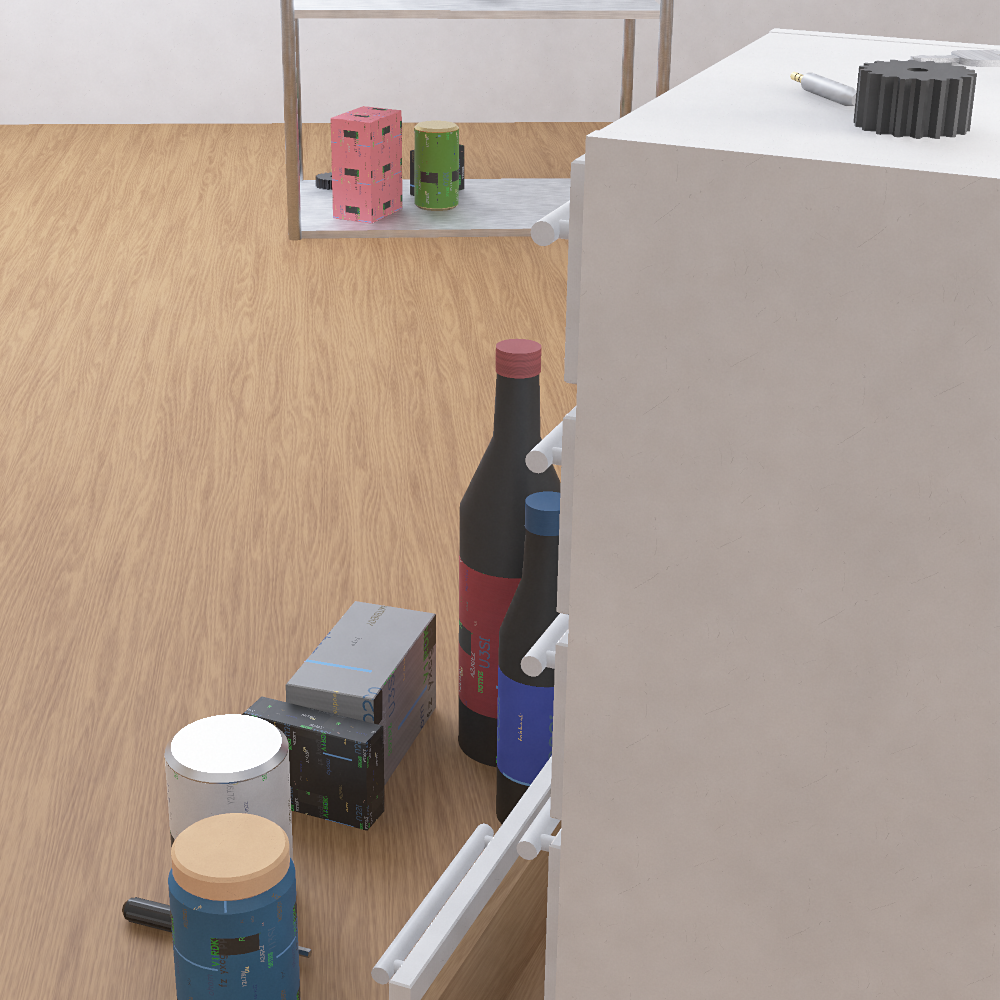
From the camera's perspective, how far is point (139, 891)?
1.089 metres

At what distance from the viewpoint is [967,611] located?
650mm

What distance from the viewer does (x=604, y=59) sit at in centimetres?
318.5

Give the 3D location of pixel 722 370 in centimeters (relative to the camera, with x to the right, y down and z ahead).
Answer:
(8.4, -4.9, 65.2)

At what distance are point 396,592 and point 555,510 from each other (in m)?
0.425

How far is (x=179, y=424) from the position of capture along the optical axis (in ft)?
5.946

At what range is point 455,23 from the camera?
313.4 cm

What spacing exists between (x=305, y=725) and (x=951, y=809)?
553 mm

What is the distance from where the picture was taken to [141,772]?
121.3 cm

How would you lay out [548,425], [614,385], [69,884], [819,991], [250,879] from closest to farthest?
[614,385] → [819,991] → [250,879] → [69,884] → [548,425]

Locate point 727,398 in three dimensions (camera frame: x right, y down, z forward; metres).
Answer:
(0.086, -0.038, 0.656)

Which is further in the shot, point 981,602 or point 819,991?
point 819,991

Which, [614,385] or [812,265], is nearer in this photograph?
[812,265]

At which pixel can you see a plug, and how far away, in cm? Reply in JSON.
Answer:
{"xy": [826, 88], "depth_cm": 70.5}

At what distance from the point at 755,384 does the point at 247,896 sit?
1.415ft

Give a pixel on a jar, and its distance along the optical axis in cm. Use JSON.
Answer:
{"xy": [234, 911], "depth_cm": 91.3}

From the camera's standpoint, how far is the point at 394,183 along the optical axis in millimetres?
2548

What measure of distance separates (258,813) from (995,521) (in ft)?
1.780

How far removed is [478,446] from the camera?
5.805 feet
